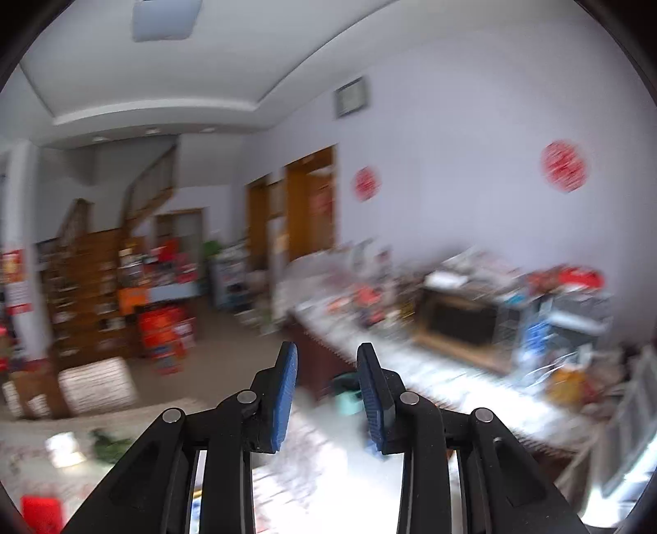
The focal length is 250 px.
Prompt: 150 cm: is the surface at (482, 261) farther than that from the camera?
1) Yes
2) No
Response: 2)

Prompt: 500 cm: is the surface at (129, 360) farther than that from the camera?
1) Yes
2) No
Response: 2)

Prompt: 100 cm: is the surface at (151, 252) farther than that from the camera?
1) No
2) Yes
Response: 2)

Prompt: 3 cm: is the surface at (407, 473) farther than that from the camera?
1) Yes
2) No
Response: 1)

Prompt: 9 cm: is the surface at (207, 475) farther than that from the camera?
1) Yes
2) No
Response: 2)

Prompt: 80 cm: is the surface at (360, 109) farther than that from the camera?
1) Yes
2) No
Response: 1)

